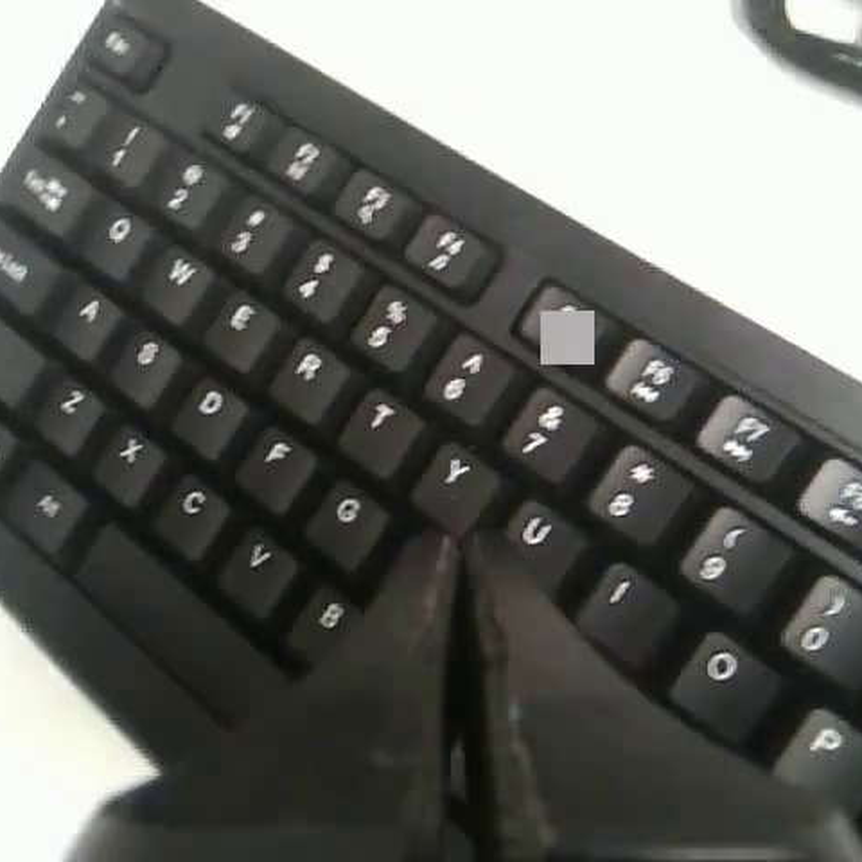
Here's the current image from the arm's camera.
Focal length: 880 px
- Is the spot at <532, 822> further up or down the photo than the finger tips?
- down
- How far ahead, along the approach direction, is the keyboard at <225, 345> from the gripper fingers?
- 81 millimetres
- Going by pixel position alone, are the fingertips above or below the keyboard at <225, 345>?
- below
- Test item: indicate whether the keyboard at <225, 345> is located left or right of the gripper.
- left
